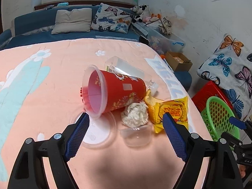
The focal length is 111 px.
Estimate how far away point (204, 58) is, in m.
0.902
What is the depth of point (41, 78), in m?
0.270
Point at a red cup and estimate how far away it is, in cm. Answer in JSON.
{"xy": [115, 92], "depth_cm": 17.1}
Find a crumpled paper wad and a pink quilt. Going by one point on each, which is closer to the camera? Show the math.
Crumpled paper wad: pixel (135, 114), depth ≈ 19.5 cm
Pink quilt: pixel (53, 73), depth ≈ 29.2 cm
Depths: 19.5 < 29.2
Answer: crumpled paper wad
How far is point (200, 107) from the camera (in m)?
0.676
